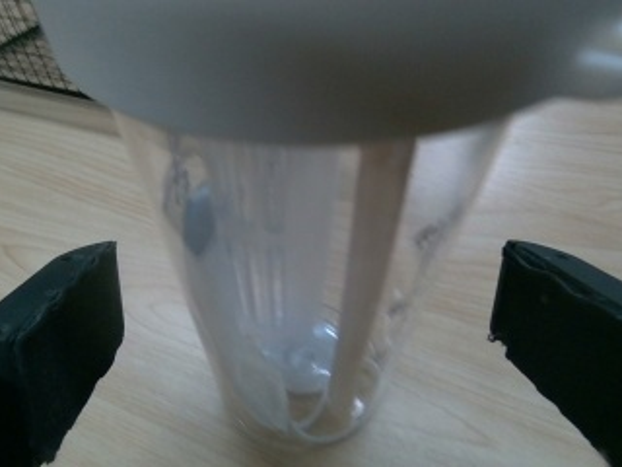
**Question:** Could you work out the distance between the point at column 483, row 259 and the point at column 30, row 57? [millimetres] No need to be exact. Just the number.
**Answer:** 401

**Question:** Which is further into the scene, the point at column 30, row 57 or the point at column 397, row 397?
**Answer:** point at column 30, row 57

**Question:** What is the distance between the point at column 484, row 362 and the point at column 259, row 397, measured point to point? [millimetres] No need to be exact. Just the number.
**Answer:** 99

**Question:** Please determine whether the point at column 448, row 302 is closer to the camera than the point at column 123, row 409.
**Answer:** Nope.

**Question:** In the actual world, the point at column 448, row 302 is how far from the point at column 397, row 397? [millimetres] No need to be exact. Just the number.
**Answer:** 56

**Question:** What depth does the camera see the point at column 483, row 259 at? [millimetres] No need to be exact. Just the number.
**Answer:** 228

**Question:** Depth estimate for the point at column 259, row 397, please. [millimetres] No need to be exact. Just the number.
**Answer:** 161

